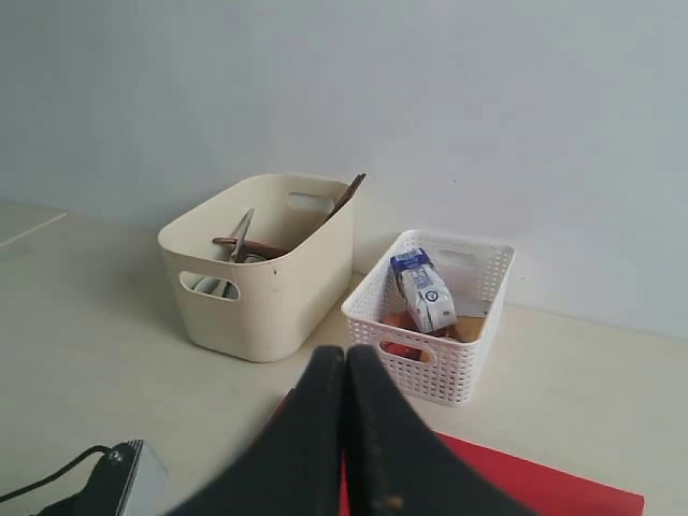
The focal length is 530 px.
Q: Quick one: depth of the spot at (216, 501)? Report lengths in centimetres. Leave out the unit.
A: 6.3
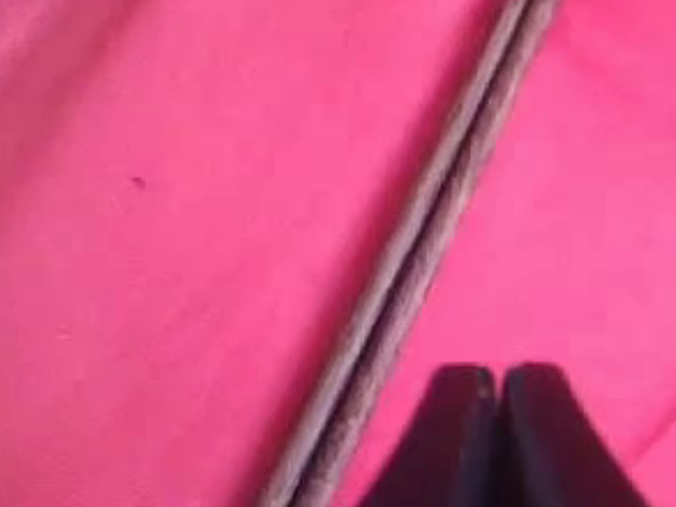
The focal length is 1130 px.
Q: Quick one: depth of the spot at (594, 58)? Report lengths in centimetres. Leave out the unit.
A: 22.2
